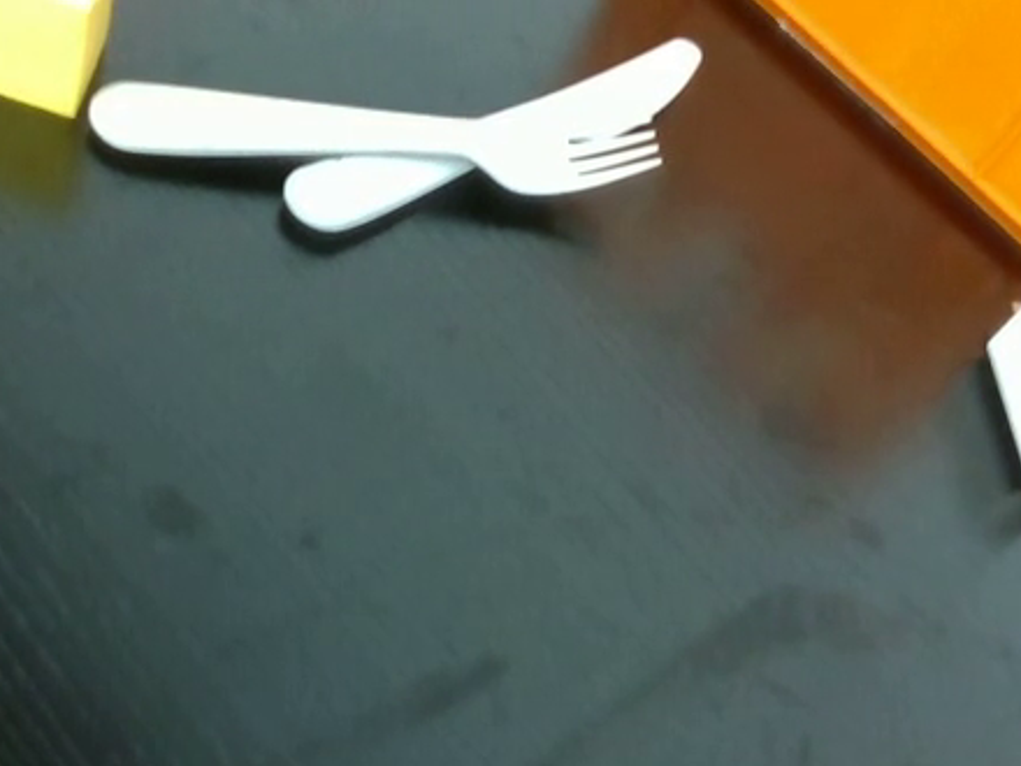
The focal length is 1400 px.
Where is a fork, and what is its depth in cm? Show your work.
Location: (349, 126)
Opposite edges: (88, 118), (657, 166)
Size in pixels = √((657 − 88)² + (166 − 118)²) = 571 px
Physical size ≈ 17.4 cm
Depth = focal length × physical size ÷ size in pixels = 1400 × 17.4 ÷ 571 = 42.7 cm
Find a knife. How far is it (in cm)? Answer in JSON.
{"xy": [372, 191], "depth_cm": 39.4}
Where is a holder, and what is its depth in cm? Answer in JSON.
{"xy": [973, 91], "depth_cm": 46.1}
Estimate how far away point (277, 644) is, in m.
0.316
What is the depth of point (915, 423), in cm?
41.6
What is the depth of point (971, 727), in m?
0.364
